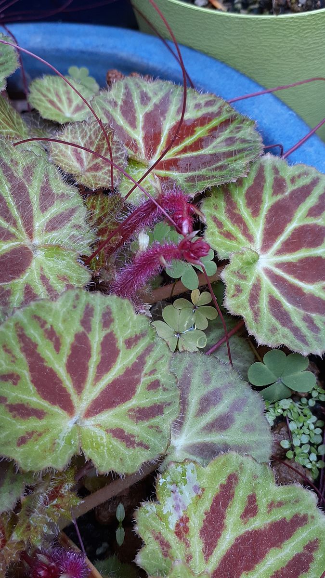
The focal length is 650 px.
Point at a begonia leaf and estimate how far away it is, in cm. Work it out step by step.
Position in the image: (194, 142)
Opposite edges: (94, 102), (250, 161)
Apparent size = sqrt((250 - 94)^2 + (161 - 102)^2) = 167 px
Physical size: about 6.1 cm
Depth = focal length * physical size / apparent size = 650 * 6.1 / 167 = 23.7 cm
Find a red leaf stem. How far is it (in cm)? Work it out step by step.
Position in the image: (224, 337)
Opposite edges: (206, 355), (244, 321)
Apparent size = sqrt((244 - 206)^2 + (355 - 321)^2) = 51 px
Physical size: about 1.9 cm
Depth = focal length * physical size / apparent size = 650 * 1.9 / 51 = 24.2 cm
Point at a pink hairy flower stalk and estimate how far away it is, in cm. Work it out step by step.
Position in the image: (156, 264)
Opposite edges: (111, 288), (202, 240)
Apparent size = sqrt((202 - 111)^2 + (288 - 240)^2) = 103 px
Physical size: about 3.1 cm
Depth = focal length * physical size / apparent size = 650 * 3.1 / 103 = 19.6 cm
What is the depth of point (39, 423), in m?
0.186
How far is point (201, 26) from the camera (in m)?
0.267
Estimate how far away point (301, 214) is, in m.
0.239
